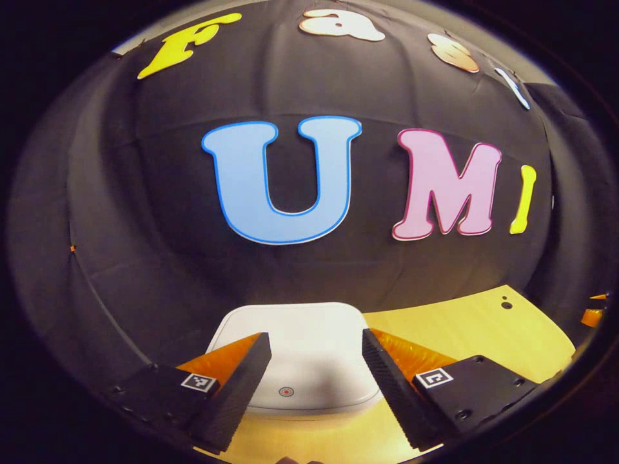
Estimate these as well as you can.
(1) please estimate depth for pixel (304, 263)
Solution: 51.5 cm
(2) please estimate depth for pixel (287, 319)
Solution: 28.1 cm
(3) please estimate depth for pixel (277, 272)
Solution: 52.4 cm
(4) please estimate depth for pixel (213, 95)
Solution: 32.8 cm
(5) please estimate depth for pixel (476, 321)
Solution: 48.8 cm
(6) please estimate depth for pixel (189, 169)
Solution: 39.3 cm
